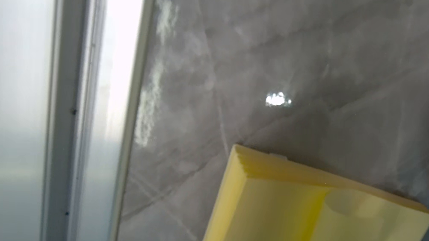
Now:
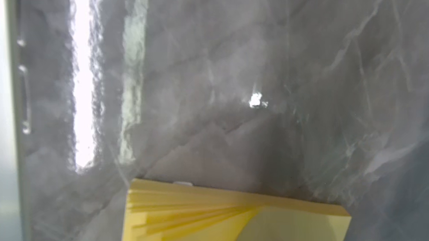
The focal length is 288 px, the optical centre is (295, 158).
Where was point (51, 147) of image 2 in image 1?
[164, 100]
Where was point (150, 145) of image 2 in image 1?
[257, 112]
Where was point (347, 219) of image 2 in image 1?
[427, 216]
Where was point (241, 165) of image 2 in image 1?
[337, 145]
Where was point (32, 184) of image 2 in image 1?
[138, 135]
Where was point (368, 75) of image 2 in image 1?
out of view
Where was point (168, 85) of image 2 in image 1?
[288, 52]
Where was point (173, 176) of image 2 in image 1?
[270, 147]
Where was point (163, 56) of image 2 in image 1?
[290, 20]
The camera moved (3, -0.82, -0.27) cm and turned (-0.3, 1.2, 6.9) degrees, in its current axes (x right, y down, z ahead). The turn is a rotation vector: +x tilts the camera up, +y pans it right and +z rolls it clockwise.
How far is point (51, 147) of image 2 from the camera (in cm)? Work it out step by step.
Same point in image 1: (164, 100)
Lens distortion: small
Corrected for the turn = (164, 100) rotated by (0.3, -1.2, -6.9) degrees = (150, 115)
Parallax in x = 150 - 51 = 99 px
Pixels from centre = 150 - 295 = -145 px
Depth = (focal length · move right - pixels from centre · move ahead) / parallax = (288 · 3 - (-145) · (-0.27)) / 99 = (864 - 39.15) / 99 = 824.85 / 99 = 8.3 cm
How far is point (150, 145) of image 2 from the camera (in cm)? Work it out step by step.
Same point in image 1: (257, 112)
Lens distortion: small
Corrected for the turn = (257, 112) rotated by (0.3, -1.2, -6.9) degrees = (245, 116)
Parallax in x = 245 - 150 = 95 px
Pixels from centre = 245 - 295 = -50 px
Depth = (focal length · move right - pixels from centre · move ahead) / parallax = (288 · 3 - (-50) · (-0.27)) / 95 = (864 - 13.5) / 95 = 850.5 / 95 = 9.0 cm
